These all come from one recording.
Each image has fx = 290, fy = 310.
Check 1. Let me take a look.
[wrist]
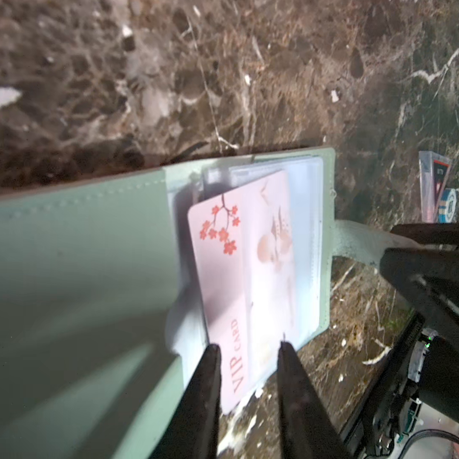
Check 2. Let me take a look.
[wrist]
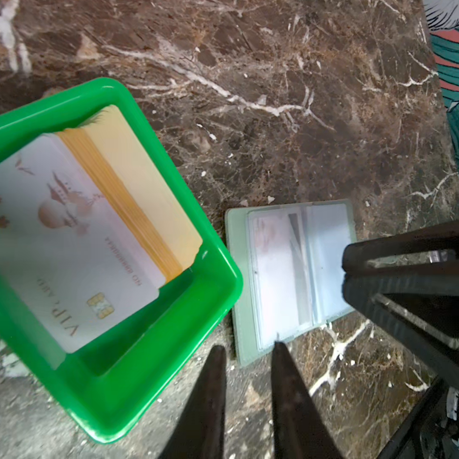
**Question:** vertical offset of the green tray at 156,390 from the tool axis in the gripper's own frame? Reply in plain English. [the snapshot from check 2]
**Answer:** Measured in the wrist cam image, the green tray at 156,390's vertical distance from the end effector's aim line is 5.0 centimetres down.

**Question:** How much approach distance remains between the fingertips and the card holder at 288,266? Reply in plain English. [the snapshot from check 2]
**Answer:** The approach-axis offset between the TCP and the card holder at 288,266 is 12.5 centimetres.

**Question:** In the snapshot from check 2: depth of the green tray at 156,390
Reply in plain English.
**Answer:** The photo places the green tray at 156,390 at a depth of 13.5 centimetres.

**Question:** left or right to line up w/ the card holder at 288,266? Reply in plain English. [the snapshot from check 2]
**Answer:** Relative to my fingers, the card holder at 288,266 is on my right.

